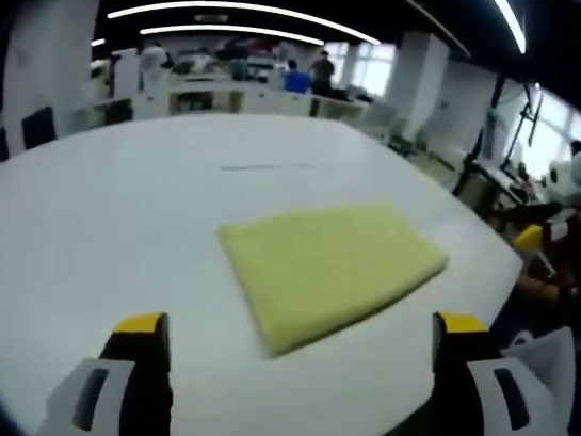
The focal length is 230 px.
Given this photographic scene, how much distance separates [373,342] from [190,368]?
21.0 cm

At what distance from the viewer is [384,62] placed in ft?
13.381

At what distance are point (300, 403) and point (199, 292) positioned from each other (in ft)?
0.572

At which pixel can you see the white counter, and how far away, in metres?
(109, 215), 0.326 metres

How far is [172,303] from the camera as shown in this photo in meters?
0.234

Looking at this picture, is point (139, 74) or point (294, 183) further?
point (139, 74)

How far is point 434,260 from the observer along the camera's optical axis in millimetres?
367

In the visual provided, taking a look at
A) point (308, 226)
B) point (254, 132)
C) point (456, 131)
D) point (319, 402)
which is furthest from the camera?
point (456, 131)

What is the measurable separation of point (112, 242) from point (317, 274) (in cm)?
32.9

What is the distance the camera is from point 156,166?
1.615ft

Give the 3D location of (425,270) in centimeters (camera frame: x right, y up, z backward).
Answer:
(24.0, -9.3, -34.4)

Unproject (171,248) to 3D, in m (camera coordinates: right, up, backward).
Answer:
(-0.177, -0.045, -0.301)

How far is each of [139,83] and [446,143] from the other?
5.197m

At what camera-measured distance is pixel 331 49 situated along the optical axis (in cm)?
518.5

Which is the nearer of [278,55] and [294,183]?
[294,183]

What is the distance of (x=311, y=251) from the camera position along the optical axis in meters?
0.343

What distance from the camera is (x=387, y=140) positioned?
2581 millimetres

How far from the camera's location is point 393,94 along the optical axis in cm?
388.4
